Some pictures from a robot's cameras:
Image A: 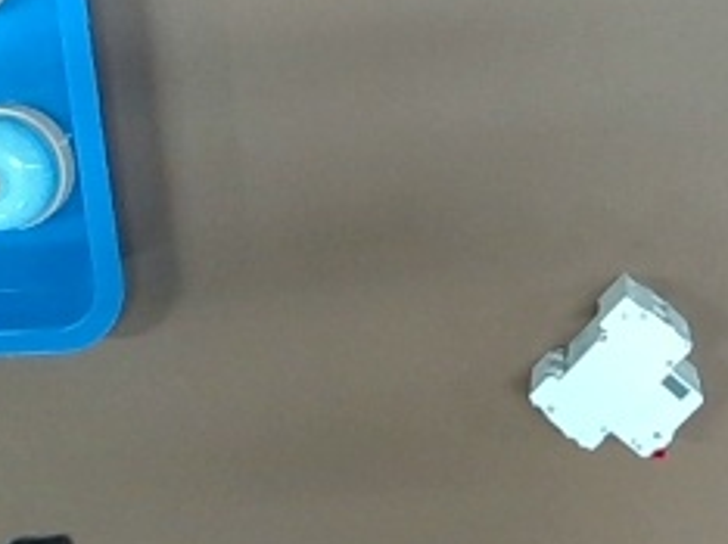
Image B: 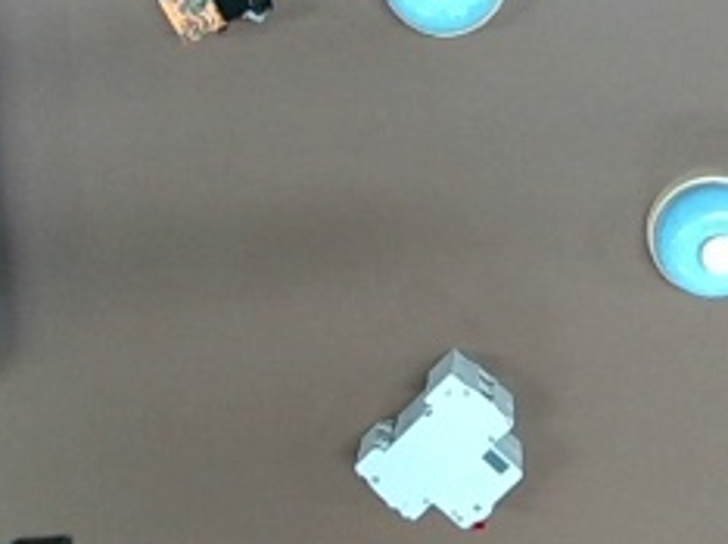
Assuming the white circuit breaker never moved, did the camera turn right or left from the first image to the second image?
Right.

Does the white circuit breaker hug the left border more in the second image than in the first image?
Yes.

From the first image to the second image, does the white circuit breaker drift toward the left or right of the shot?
Left.

